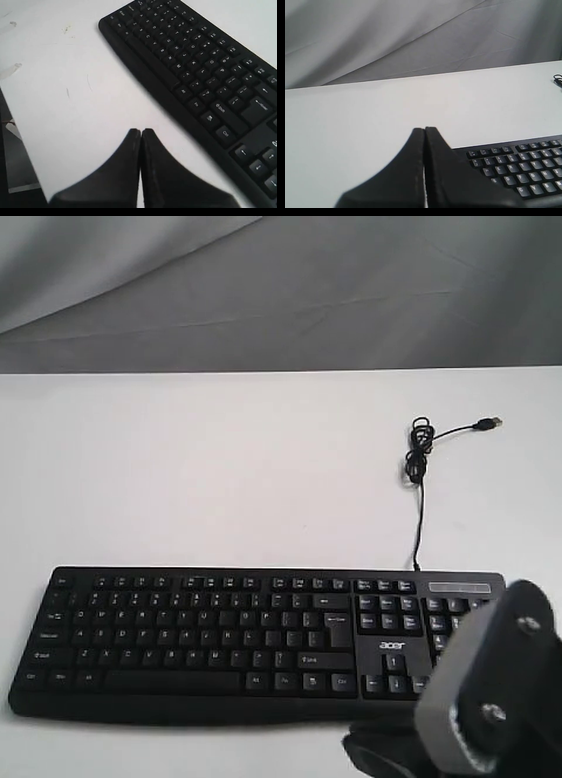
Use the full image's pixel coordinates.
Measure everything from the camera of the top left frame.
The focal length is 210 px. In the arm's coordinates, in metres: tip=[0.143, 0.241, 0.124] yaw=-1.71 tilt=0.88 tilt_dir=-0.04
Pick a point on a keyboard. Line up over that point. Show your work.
Keyboard: pixel (195, 74)
Spot straight below the gripper: (151, 185)
Offset right in the image ≈ 0.063 m
Offset up in the image ≈ 0.139 m
Image right, in the arm's axes = (cos(yaw), sin(yaw)) = (cos(-1.71), sin(-1.71)) = (-0.139, -0.990)
Image up, in the arm's axes = (-sin(yaw), cos(yaw)) = (0.990, -0.139)
Move = offset right × image right + offset up × image up = 0.063 × (-0.139, -0.990) + 0.139 × (0.990, -0.139) = (0.129, -0.082) m
Goal = tip + move = (0.143, 0.241) + (0.129, -0.082) = (0.272, 0.159) m
Distance to move = √(0.129² + (-0.082)²) = 0.153 m
Already lined up (within 0.02 m)? 0.153 ≥ 0.02, so no
